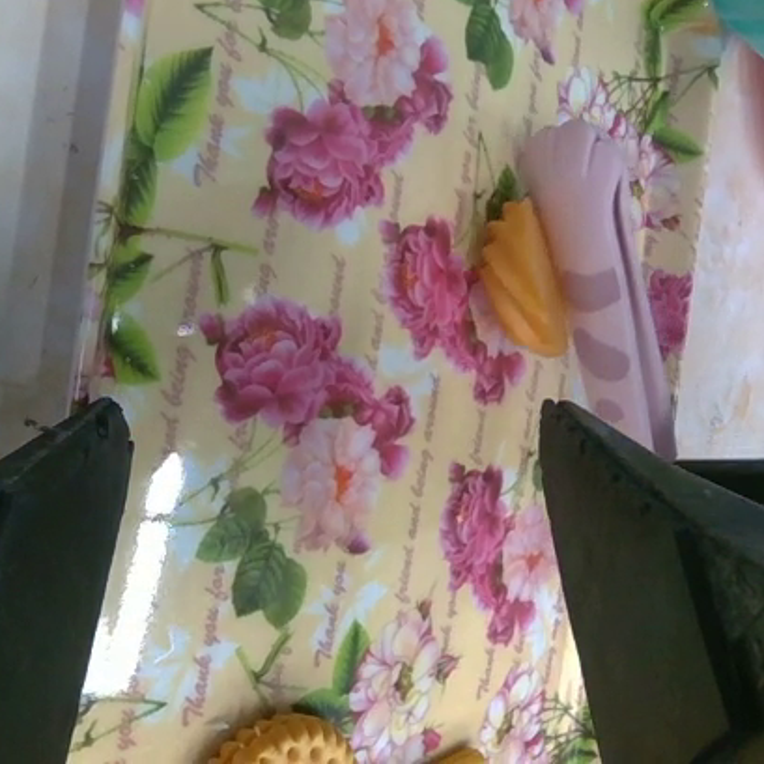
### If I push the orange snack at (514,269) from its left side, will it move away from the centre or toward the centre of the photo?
away from the centre

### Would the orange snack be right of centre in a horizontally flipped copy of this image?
no

